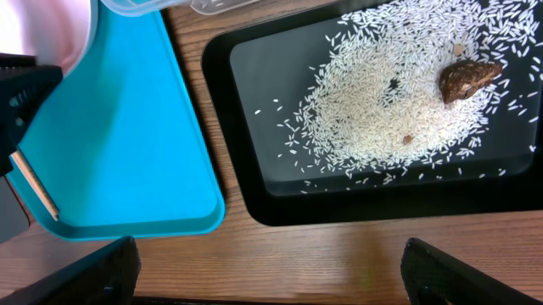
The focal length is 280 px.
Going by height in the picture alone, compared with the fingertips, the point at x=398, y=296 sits lower.
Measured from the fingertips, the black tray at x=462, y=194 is 9.5 in away.
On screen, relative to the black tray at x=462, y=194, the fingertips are lower.
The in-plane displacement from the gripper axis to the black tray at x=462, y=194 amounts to 7.0 in to the right and 2.8 in down.
